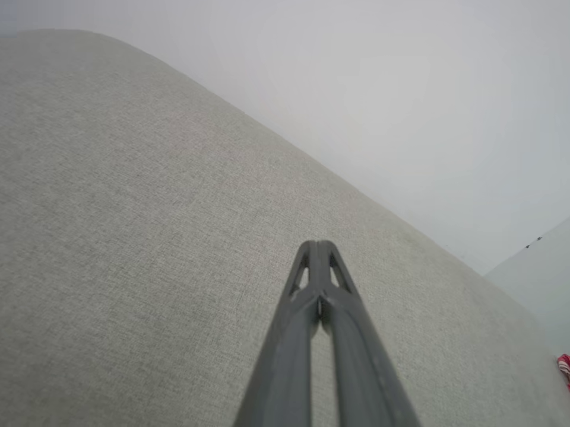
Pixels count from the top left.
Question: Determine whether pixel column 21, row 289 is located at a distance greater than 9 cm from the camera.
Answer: yes

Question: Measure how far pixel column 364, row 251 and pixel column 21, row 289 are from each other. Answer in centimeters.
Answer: 29.5 cm

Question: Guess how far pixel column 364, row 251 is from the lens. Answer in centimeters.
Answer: 34.5 cm

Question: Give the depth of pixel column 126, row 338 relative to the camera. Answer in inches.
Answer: 6.8 in

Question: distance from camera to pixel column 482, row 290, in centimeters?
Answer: 47.2 cm

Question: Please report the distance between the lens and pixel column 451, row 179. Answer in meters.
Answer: 0.655 m

